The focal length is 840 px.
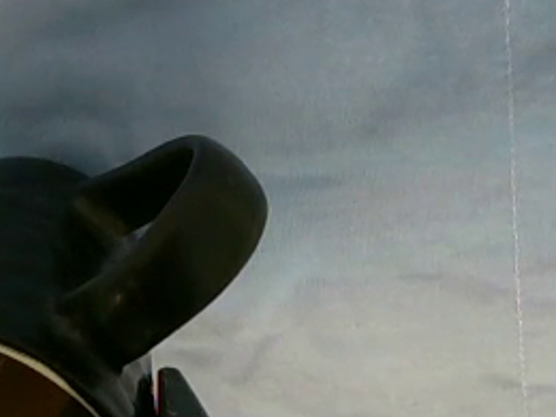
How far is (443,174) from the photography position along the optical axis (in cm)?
16.3

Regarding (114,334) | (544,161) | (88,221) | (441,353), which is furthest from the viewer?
(441,353)

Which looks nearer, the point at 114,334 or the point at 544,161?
the point at 114,334

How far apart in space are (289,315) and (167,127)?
51 mm

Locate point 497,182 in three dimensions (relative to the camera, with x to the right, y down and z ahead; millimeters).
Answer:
(40, -4, 163)

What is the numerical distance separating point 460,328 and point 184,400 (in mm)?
81

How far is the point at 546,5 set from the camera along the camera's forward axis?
0.475 ft

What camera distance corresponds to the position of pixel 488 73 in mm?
152

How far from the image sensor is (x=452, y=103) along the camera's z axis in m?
0.155

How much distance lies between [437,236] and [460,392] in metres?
0.043

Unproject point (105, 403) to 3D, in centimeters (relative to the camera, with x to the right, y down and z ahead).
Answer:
(-2.2, 2.5, 10.5)

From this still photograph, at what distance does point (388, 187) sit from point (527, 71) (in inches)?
1.24

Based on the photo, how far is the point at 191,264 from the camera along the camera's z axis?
117 millimetres

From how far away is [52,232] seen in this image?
5.17 inches

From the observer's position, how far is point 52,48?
15.4 centimetres

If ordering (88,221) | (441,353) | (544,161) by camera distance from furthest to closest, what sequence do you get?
1. (441,353)
2. (544,161)
3. (88,221)

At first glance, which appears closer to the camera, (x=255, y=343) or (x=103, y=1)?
(x=103, y=1)

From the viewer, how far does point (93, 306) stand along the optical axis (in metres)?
0.111

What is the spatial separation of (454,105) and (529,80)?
0.041ft

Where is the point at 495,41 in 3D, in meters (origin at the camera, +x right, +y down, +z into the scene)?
(0.035, -0.027, 0.149)

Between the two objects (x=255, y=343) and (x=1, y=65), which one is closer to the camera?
(x=1, y=65)

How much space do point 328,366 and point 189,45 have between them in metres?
0.081

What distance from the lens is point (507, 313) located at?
17.9 cm
